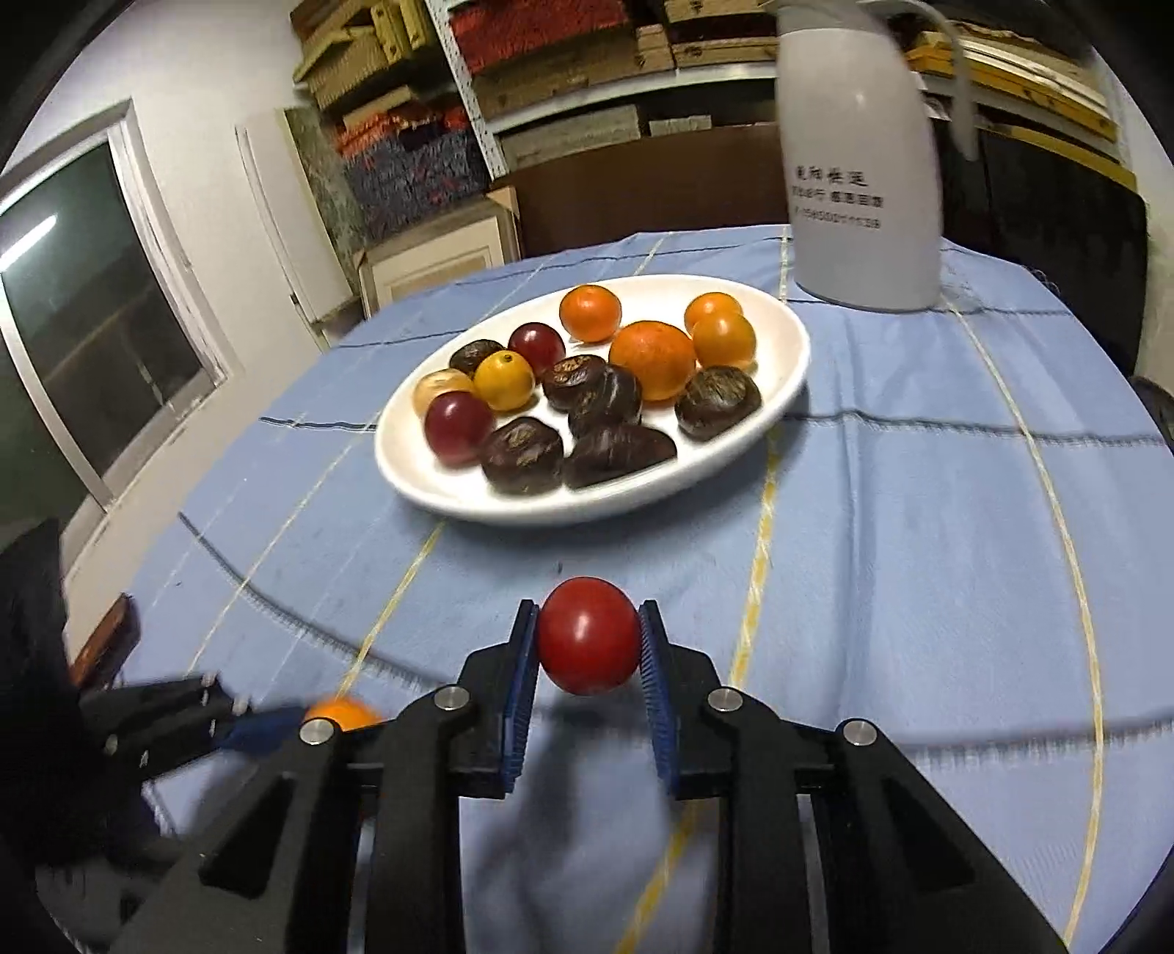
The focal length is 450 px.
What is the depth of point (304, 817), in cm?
4.4
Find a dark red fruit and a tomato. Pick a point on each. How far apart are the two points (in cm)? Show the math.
Dark red fruit: pixel (458, 419), depth: about 22.3 cm
Tomato: pixel (588, 627), depth: about 10.7 cm
Gap in the image plane: about 9.9 cm
Depth gap = 22.3 - 10.7 = 11.6 cm
Distance = sqrt(gap in the image plane^2 + depth gap^2) = sqrt(9.9^2 + 11.6^2) = 15.3 cm
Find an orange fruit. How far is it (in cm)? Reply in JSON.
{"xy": [588, 310], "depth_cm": 29.3}
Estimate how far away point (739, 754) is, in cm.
6.5
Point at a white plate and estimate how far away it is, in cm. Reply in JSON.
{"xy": [393, 445], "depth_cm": 24.0}
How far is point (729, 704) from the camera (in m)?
0.079
